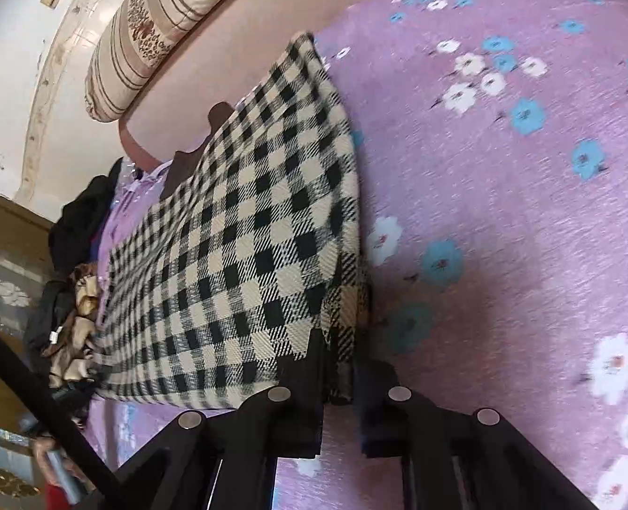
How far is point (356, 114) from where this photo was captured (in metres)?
0.201

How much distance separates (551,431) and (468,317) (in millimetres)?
59

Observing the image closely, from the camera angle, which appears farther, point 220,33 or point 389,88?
point 220,33

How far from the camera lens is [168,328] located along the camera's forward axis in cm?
21.6

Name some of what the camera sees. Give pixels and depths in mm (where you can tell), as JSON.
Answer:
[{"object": "checked garment", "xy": [253, 230], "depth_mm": 179}, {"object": "bedspread", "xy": [548, 202], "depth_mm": 92}, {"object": "striped bolster pillow", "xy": [168, 19]}]

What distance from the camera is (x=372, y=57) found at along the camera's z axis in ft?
0.719

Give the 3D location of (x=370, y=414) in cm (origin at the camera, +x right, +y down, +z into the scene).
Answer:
(1.5, 4.4, 7.1)

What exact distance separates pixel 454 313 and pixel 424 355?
0.021m

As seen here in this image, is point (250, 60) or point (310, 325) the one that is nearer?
point (310, 325)

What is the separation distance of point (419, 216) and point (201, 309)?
0.152 metres

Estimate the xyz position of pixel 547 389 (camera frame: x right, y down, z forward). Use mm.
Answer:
(82, 47, 69)

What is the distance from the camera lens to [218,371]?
0.168m

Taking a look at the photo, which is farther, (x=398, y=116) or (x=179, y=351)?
(x=179, y=351)

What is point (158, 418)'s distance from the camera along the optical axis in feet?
0.768

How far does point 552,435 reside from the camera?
0.195ft

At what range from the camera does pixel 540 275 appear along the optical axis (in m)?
0.087

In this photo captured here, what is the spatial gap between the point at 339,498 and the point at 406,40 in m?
0.332

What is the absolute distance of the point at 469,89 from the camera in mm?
139
